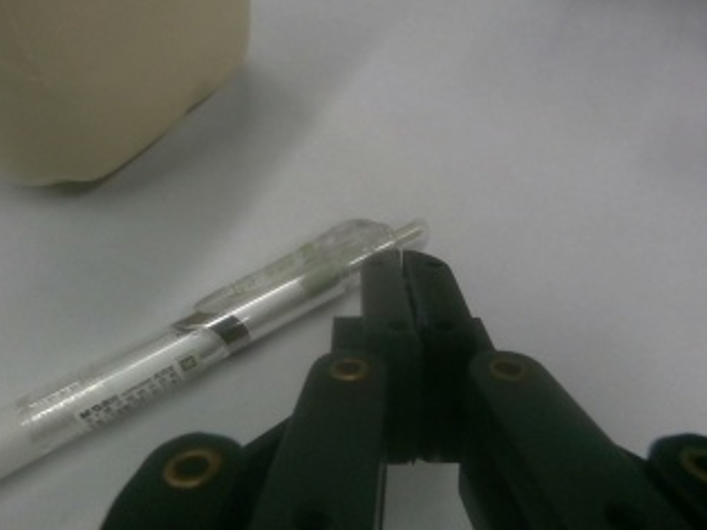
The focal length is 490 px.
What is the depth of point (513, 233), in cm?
14.3
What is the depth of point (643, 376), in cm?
12.8
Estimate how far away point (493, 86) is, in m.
0.173
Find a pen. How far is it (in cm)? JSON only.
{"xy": [193, 334], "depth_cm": 10.2}
